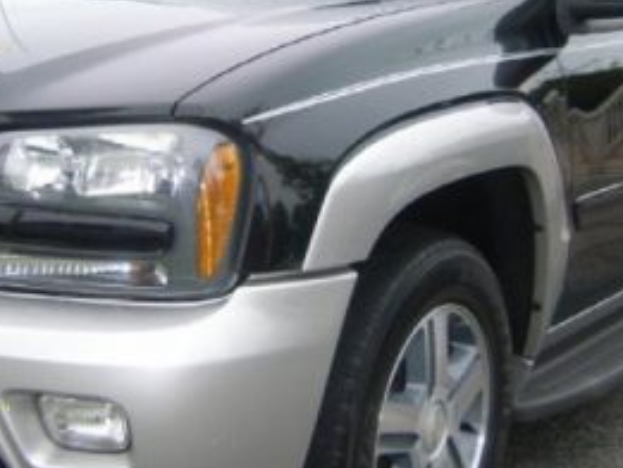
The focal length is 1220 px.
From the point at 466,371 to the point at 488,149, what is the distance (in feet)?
1.67

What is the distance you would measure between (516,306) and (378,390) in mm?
739

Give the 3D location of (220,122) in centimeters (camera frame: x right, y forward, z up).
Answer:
(-16, 210, 19)

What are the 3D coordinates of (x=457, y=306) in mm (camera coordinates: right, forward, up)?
(316, 2686, -156)

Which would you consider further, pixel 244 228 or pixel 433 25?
pixel 433 25

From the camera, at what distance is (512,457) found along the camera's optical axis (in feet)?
11.8

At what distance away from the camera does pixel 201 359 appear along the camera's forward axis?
6.67 feet

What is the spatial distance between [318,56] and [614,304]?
166 cm

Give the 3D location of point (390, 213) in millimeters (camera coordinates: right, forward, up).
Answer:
(149, 2332, 40)

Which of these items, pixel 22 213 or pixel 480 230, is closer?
pixel 22 213

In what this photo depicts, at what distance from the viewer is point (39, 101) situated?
212 cm

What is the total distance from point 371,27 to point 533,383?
3.67ft

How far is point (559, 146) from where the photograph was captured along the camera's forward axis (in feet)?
9.69

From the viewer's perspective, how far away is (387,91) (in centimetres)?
241

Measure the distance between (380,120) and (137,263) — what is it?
0.58m

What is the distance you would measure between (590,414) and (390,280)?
1.82 metres

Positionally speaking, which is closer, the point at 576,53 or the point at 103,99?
the point at 103,99

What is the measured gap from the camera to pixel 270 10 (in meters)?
2.66

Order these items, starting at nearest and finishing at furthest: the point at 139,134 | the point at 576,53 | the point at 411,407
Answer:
the point at 139,134, the point at 411,407, the point at 576,53

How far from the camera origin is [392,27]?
2.51 m

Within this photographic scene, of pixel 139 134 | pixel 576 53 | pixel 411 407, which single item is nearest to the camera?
pixel 139 134

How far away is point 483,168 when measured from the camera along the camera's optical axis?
2618mm

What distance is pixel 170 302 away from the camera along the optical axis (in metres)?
2.08
